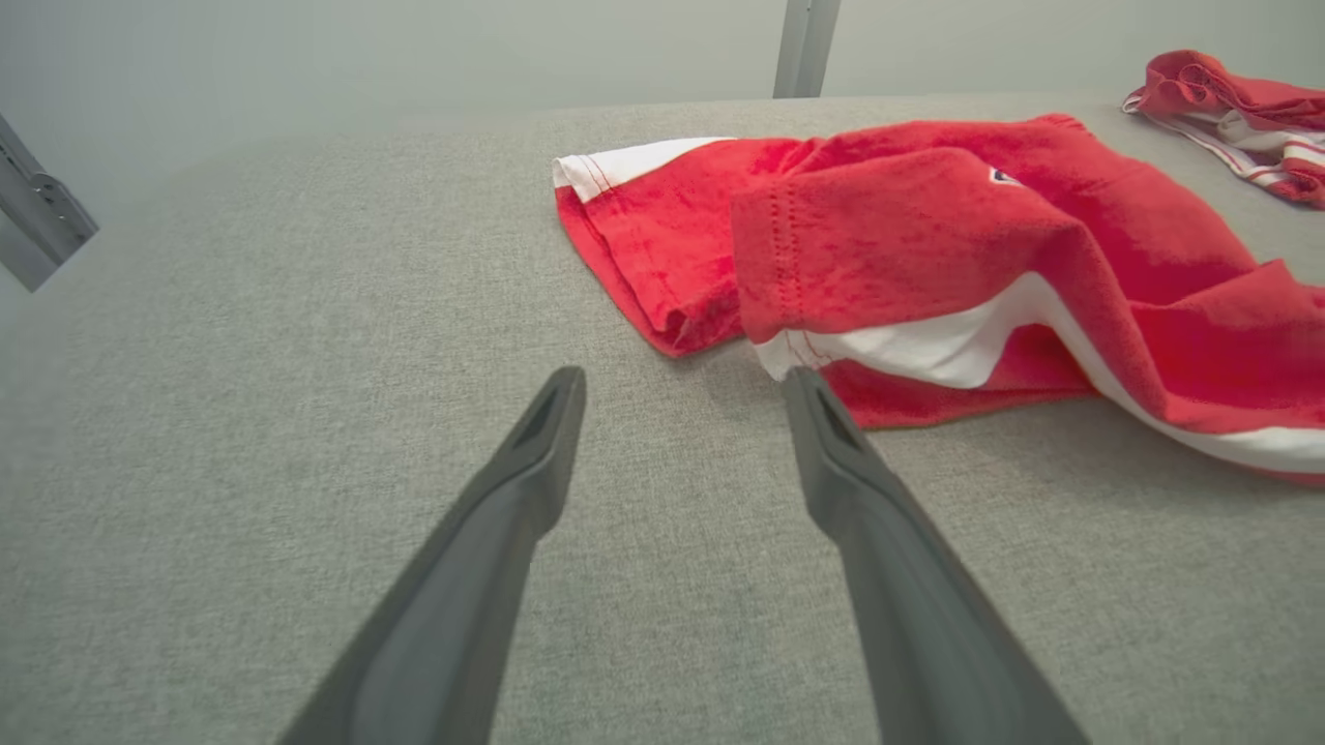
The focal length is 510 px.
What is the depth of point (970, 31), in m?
0.69
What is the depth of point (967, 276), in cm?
13.9
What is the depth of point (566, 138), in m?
0.34
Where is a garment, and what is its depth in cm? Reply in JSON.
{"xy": [968, 262], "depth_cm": 13.6}
